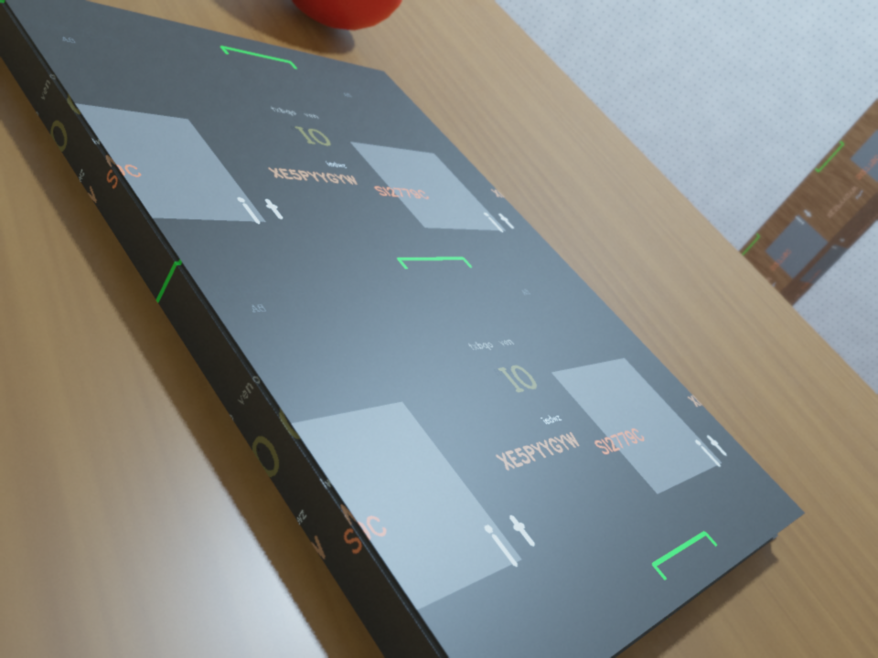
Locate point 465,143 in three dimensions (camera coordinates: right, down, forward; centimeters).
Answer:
(1.2, -8.6, 39.9)

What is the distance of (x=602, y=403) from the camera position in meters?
0.253

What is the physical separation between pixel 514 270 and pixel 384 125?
0.266 feet

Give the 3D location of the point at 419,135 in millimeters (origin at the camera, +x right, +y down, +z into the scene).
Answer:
(-8, -75, 336)

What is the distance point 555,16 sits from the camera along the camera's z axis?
289.1 centimetres

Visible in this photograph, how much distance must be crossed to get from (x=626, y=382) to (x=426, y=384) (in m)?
0.087

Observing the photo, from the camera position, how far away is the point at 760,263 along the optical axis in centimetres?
157.0

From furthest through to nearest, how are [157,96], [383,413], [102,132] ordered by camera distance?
[157,96] > [102,132] > [383,413]

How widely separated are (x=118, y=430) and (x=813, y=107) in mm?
3098

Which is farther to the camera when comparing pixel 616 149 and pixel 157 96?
pixel 616 149

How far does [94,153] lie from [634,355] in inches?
6.99

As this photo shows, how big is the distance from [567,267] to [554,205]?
0.092 m

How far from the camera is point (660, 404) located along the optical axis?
0.273 meters

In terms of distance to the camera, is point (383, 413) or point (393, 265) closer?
point (383, 413)

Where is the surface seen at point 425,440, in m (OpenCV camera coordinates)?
(-0.003, 0.025, 0.194)

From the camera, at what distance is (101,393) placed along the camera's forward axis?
17.2 centimetres

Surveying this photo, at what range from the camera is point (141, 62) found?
0.257m

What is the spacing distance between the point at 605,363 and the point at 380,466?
0.116 m

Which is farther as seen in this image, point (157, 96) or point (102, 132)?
point (157, 96)

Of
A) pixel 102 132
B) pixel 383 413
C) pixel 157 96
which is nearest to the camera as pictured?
pixel 383 413

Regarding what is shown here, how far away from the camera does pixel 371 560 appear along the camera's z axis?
6.35 inches

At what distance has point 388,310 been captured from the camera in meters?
0.227

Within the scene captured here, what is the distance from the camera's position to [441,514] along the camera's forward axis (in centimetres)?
17.9
